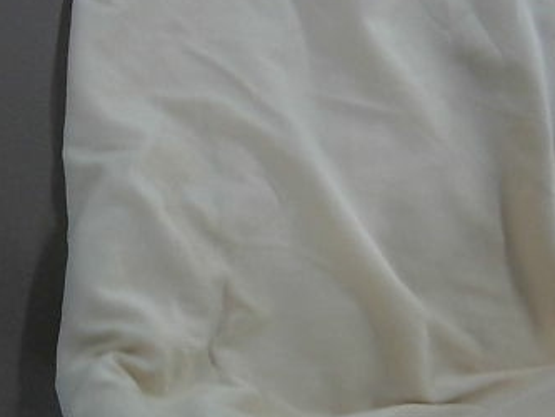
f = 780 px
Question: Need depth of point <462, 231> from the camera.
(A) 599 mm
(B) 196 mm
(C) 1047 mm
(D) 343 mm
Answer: (D)

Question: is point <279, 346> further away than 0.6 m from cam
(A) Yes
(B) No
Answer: (B)

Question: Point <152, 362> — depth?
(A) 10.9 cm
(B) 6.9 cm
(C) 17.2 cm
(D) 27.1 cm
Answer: (D)

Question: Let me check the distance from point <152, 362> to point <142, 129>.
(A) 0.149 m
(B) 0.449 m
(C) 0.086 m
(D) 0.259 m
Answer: (C)

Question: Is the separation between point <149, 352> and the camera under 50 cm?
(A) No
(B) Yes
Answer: (B)

